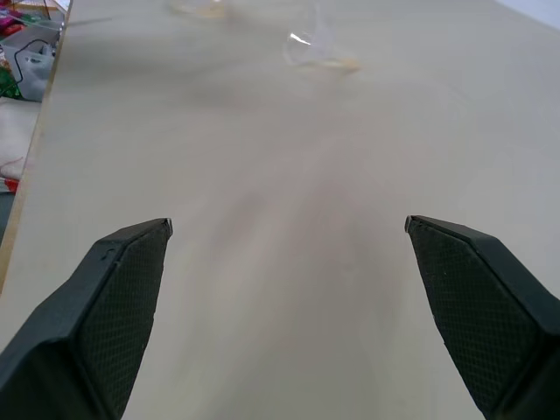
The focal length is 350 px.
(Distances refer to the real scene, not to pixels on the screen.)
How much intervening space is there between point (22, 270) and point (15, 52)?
1.120 m

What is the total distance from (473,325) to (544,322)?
0.016m

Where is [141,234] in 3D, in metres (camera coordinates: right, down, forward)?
(-0.032, 0.006, 0.082)

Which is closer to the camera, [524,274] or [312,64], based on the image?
[524,274]

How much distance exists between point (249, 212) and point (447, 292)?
5.06 inches

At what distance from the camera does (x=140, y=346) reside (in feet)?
0.259

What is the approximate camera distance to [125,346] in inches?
2.78

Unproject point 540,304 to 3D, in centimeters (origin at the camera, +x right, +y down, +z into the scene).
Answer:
(4.5, 1.6, 5.8)

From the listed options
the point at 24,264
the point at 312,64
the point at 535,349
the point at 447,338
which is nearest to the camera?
the point at 535,349

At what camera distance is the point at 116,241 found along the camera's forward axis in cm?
7.5

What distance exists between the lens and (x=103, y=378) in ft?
0.206

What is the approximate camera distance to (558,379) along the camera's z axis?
0.178 ft

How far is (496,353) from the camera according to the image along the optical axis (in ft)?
0.211

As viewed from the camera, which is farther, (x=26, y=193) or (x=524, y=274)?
(x=26, y=193)

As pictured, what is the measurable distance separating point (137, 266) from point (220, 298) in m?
0.077

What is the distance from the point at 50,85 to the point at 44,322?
281 mm

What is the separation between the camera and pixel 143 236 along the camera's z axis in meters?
0.081

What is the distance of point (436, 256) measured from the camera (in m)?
0.087

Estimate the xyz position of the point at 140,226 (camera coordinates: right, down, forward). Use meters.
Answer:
(-0.036, 0.004, 0.091)

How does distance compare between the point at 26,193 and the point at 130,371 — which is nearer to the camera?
the point at 130,371

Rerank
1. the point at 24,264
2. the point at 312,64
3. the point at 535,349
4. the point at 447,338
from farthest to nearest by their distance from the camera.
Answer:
the point at 312,64 → the point at 24,264 → the point at 447,338 → the point at 535,349

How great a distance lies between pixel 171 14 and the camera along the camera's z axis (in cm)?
37.9

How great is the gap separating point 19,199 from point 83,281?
164 millimetres
